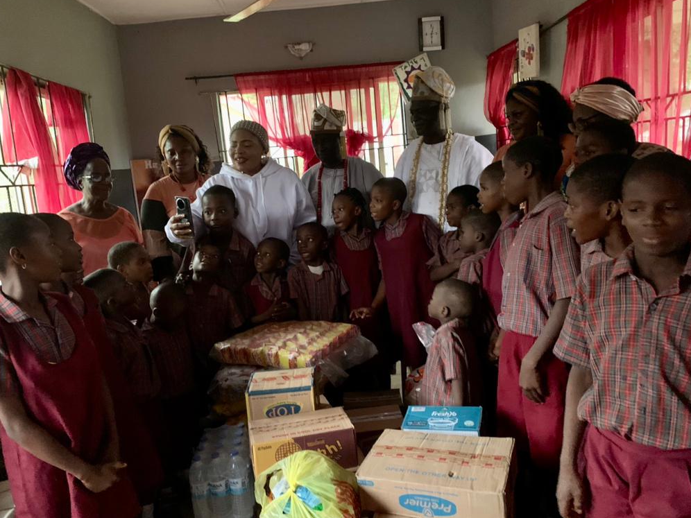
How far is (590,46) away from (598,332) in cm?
340

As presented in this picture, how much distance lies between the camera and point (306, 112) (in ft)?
19.8

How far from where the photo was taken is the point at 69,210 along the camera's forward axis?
269 centimetres

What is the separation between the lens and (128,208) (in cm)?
591

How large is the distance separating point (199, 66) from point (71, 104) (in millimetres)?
1881

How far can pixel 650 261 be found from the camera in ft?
3.78

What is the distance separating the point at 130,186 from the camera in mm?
5904

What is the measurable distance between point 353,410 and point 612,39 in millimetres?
3248

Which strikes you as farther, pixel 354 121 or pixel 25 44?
pixel 354 121

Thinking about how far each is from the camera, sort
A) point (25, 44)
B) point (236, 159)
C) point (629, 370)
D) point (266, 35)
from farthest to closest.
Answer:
point (266, 35) → point (25, 44) → point (236, 159) → point (629, 370)

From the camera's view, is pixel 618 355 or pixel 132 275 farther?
pixel 132 275

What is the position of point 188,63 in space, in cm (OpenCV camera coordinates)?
(-196, -244, 599)

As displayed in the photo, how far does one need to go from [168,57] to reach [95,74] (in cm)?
103

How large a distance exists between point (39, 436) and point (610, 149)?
2.11m

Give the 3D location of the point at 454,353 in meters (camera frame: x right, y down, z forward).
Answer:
(0.45, 0.39, 2.00)

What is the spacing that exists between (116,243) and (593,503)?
2467 millimetres

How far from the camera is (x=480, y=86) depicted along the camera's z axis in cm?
612

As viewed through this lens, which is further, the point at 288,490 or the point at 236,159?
the point at 236,159

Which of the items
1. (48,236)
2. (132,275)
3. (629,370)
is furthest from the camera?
(132,275)

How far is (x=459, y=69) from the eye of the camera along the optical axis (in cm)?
608

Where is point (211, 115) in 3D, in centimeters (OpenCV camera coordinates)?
(-171, -183, 612)

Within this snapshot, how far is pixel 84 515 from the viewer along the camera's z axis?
148 cm

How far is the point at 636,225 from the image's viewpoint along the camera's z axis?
3.67 feet
